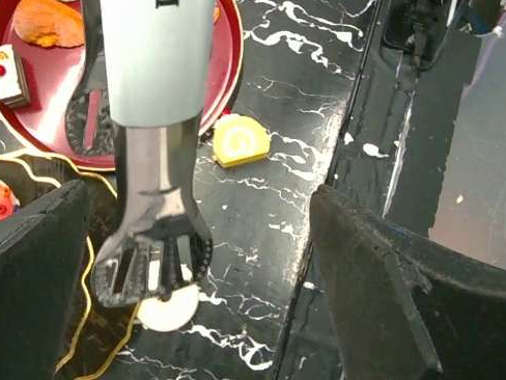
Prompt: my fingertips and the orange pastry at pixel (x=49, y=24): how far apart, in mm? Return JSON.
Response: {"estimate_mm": 445}

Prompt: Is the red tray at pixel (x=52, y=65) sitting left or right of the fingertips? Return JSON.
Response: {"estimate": "left"}

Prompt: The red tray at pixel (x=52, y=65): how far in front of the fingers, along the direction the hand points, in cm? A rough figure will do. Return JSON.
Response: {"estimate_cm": 32}

